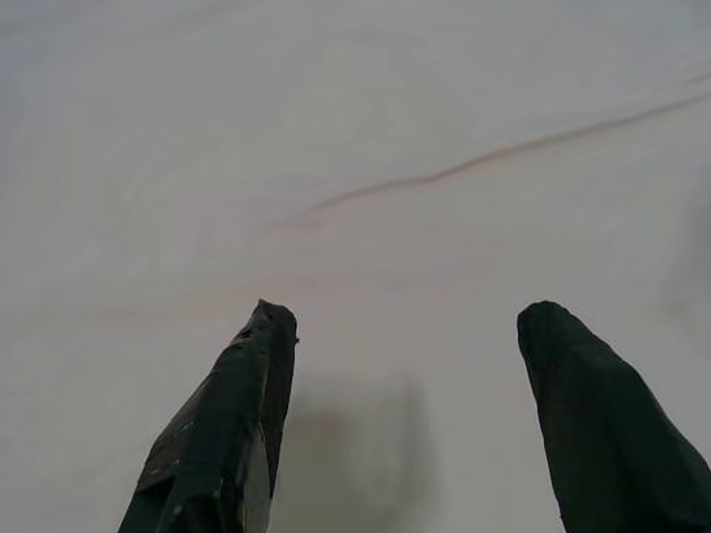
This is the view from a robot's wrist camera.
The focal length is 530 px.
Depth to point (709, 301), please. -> 0.281m.
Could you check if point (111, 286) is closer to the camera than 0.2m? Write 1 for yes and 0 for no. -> 0
